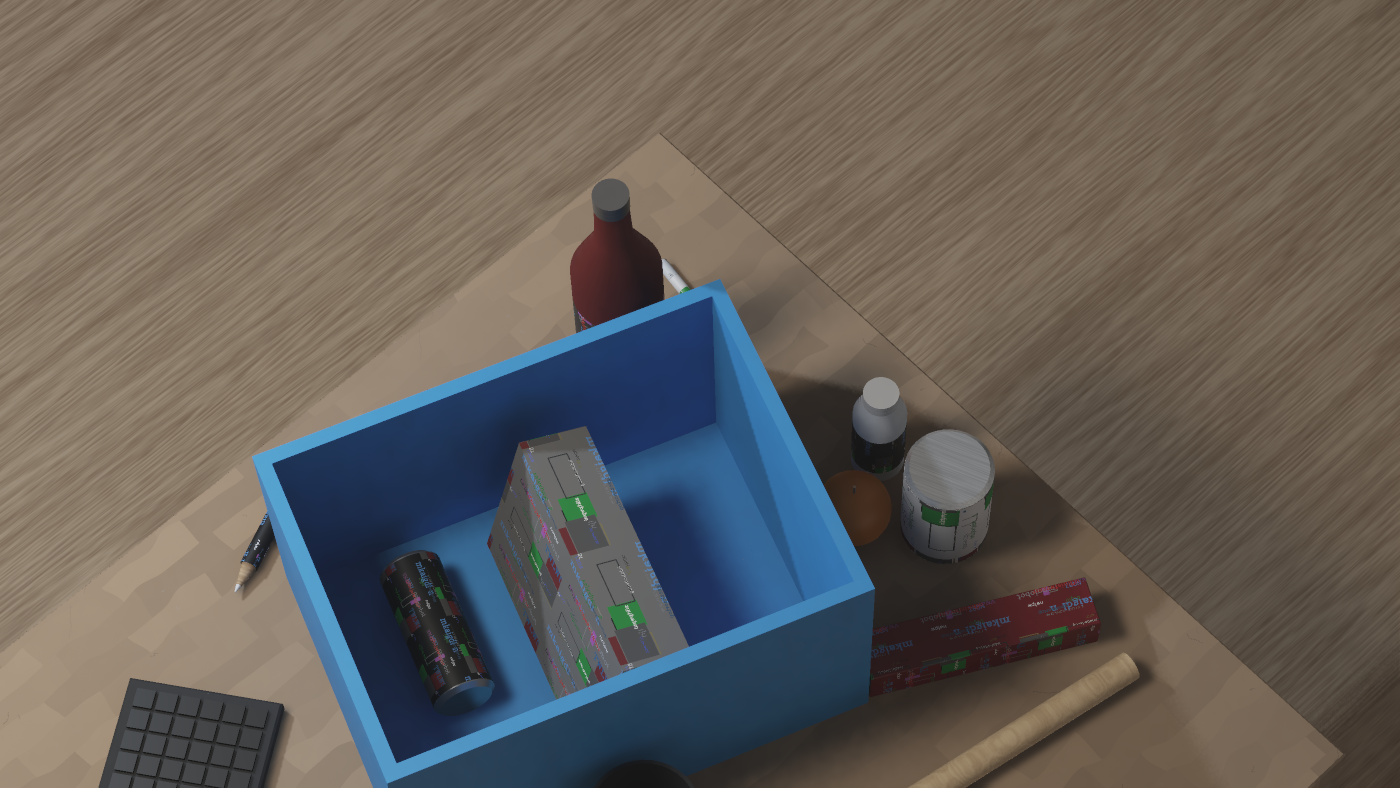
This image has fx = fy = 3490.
Could you estimate how far the can at (436, 633) is from the camera?
About 9.3 feet.
How far from the bottle at (879, 429) is the battery at (674, 277)?
About 0.9 feet.
How far from the camera would you say the point at (226, 695) is?
About 9.4 feet.
is the bottle at (879, 429) nearer to camera compared to the point at (971, 398)
Return a boolean.
True
Checking: how far is the box at (982, 636) from the can at (436, 633)?
About 1.5 feet.
Determine whether the box at (982, 636) is positioned at a distance of less than 16 feet from the camera. Return a boolean.
True
